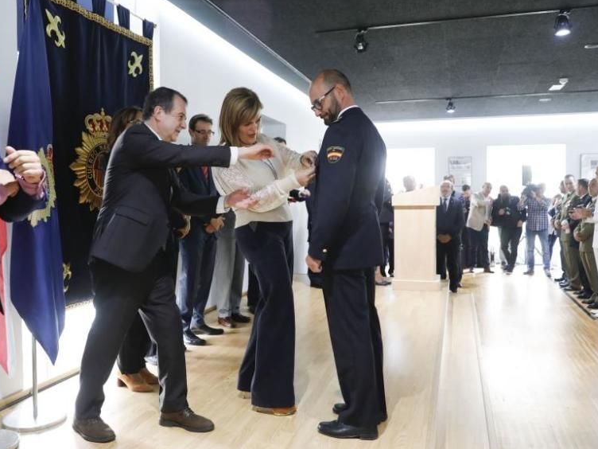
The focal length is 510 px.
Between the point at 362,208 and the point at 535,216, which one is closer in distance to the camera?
the point at 362,208

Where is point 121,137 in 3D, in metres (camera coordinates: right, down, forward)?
(-0.81, -0.40, 2.29)

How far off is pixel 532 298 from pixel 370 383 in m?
5.57

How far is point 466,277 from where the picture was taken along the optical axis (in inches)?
357

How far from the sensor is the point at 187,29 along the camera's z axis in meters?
4.98

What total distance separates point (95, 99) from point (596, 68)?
6706mm

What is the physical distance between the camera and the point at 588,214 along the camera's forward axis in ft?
20.8

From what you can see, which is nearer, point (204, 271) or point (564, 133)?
point (204, 271)

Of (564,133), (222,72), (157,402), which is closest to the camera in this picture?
(157,402)

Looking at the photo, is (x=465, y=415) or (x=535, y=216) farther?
(x=535, y=216)

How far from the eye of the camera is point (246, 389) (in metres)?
2.98

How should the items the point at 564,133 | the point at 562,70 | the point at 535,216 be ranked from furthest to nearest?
the point at 564,133 → the point at 535,216 → the point at 562,70

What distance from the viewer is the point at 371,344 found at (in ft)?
7.94

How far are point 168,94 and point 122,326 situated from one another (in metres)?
1.11

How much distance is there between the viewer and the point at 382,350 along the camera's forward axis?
2630 mm

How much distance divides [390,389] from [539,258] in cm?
1043

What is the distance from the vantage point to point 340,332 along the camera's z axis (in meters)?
2.42

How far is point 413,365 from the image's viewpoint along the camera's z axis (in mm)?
3606

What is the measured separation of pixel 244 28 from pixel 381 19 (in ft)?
4.71

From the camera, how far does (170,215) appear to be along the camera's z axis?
2.46 m

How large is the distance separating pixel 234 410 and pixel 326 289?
90cm

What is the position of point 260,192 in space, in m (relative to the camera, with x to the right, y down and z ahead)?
(-0.19, -0.16, 2.49)

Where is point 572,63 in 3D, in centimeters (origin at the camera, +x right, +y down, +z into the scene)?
(364, -215, 682)
